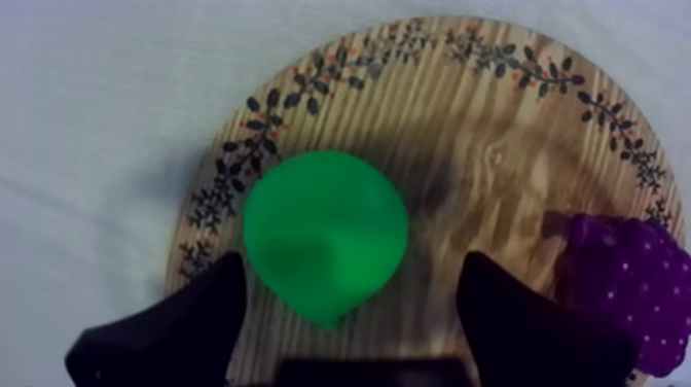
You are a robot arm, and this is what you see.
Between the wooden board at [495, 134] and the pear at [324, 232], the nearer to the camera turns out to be the pear.
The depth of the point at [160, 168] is 21.4 cm.
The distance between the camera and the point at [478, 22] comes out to 19.2 cm.
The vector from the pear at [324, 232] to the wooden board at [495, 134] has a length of 11.3 cm.
